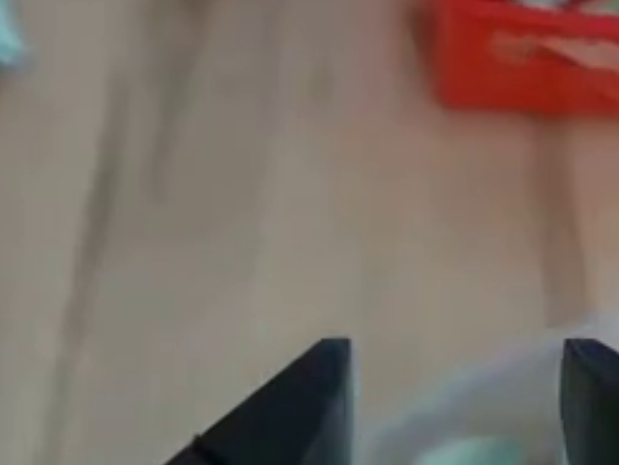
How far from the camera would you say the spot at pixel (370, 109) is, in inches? 9.3 in.
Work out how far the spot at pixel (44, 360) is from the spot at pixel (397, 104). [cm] 11.6 cm.
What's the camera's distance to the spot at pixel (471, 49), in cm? 20.7 cm.
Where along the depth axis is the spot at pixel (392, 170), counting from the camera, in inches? 9.0 in.
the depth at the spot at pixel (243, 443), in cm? 7.5 cm.
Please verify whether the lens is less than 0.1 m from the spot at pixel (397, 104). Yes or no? No.
